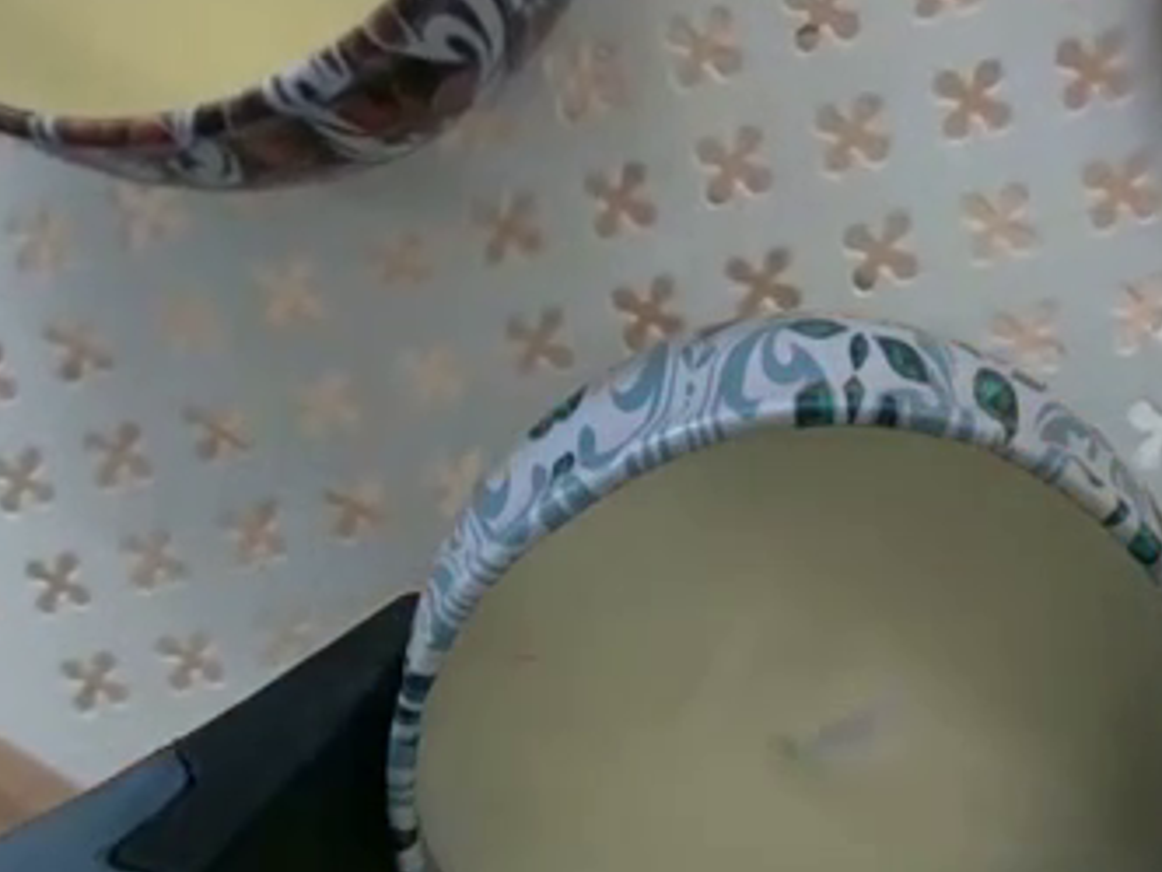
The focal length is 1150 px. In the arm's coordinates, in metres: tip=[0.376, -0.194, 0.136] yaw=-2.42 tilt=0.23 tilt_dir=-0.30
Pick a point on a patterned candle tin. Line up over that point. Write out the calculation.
Patterned candle tin: at (820, 698)
Spot straight below the gripper: (810, 663)
Gap right in the picture ≈ 0.001 m
Gap up in the picture ≈ 0.006 m, ignoring height (the point only appears below the landing spot because of the viewpoint)
Picture right, in the arm's axes = (cos(yaw), sin(yaw)) = (cos(-2.42), sin(-2.42)) = (-0.751, -0.661)
Picture up, in the arm's axes = (-sin(yaw), cos(yaw)) = (0.661, -0.751)
Move = gap right × picture right + gap up × picture up = 0.001 × (-0.751, -0.661) + 0.006 × (0.661, -0.751) = (0.003, -0.005) m
Target = tip + move = (0.376, -0.194) + (0.003, -0.005) = (0.379, -0.199) m
Distance to move = √(0.003² + (-0.005)²) = 0.006 m
Lined up before the move (within 0.02 m)? 0.006 < 0.02, so yes
